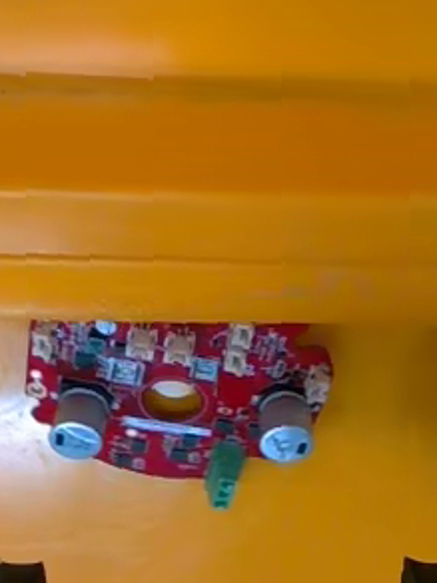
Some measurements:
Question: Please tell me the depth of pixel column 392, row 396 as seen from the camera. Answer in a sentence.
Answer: The distance from the camera to pixel column 392, row 396 comes out to 10.2 in.

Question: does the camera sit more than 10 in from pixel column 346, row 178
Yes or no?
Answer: no

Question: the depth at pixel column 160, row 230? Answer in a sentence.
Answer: Pixel column 160, row 230 appears at a camera distance of 6.2 in.

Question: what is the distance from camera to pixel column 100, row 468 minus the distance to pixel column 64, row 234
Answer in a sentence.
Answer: How much farther pixel column 100, row 468 is than pixel column 64, row 234 from the camera: 4.6 in.

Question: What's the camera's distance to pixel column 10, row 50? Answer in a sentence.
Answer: The distance from the camera to pixel column 10, row 50 is 7.9 in.

